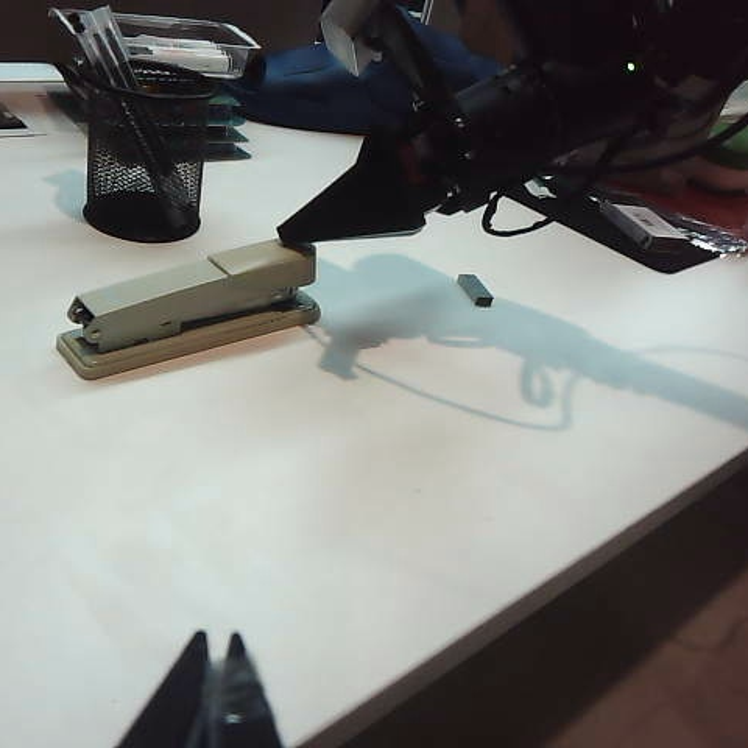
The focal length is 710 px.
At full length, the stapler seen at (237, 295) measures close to 154 millimeters.
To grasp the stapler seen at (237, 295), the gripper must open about 47 millimeters.
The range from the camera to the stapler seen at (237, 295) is 399 millimeters.
